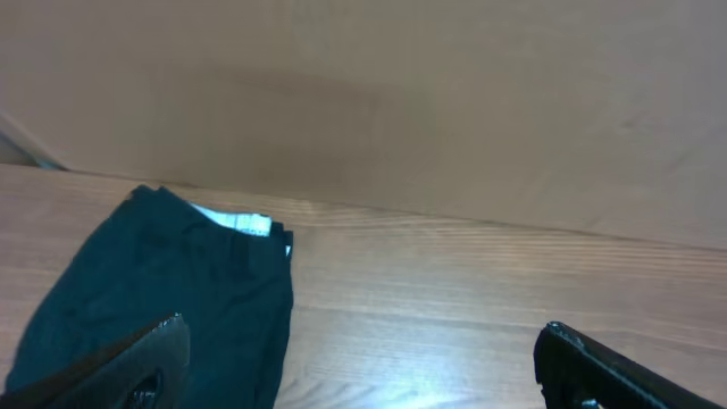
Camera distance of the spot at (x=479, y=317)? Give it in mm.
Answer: 505 millimeters
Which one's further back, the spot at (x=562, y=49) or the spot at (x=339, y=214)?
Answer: The spot at (x=339, y=214)
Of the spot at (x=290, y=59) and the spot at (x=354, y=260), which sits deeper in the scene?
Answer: The spot at (x=354, y=260)
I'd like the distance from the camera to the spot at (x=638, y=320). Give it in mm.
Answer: 526 millimeters
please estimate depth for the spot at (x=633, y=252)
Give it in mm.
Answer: 585 millimeters
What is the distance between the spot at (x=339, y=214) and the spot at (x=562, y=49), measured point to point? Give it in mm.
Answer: 362 millimeters
